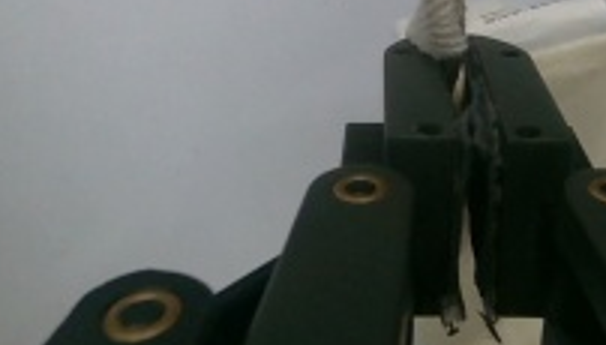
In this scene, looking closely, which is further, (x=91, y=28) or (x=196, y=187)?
(x=91, y=28)

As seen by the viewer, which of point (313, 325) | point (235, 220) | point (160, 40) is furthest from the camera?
point (160, 40)

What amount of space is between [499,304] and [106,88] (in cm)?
14.4

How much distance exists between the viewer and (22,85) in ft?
0.670

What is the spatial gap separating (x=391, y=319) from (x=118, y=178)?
13.4 centimetres

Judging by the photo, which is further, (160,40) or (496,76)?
(160,40)

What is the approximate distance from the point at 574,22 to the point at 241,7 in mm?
104

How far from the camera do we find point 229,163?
0.574ft

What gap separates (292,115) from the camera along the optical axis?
0.177 meters

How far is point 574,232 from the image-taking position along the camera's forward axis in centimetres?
7.0

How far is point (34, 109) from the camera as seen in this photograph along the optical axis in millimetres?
199

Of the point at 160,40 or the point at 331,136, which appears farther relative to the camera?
the point at 160,40

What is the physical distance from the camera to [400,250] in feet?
0.224

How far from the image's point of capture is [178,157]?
0.590ft

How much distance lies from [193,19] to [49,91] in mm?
46

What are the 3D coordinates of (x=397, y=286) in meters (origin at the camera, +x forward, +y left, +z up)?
(0.064, -0.009, -0.011)

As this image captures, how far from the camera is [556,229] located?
8.0 cm

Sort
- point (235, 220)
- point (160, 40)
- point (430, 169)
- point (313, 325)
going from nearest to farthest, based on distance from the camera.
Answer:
point (313, 325), point (430, 169), point (235, 220), point (160, 40)

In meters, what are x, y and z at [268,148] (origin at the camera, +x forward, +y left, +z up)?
(0.174, 0.008, 0.007)

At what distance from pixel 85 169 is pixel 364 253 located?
13.3 centimetres

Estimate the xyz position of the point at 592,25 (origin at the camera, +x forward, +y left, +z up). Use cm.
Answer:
(13.3, -6.3, 3.2)

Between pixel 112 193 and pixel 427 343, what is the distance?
91 mm

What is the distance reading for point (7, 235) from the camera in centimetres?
18.0
